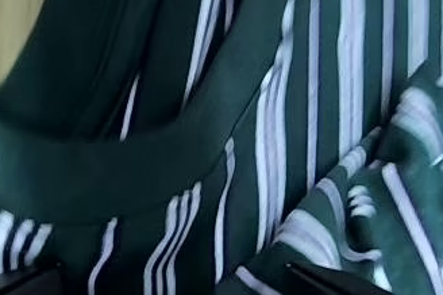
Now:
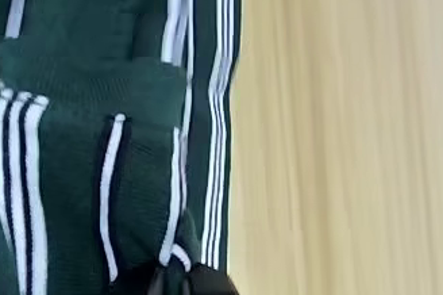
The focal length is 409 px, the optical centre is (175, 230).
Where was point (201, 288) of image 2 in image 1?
on the gripper
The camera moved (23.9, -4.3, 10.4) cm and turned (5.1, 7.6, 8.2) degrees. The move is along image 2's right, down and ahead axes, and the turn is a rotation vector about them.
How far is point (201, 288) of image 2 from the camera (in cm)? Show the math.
In image 1: it moves with the camera, so can't triangulate
Depth by eye ≈ 7.6 cm
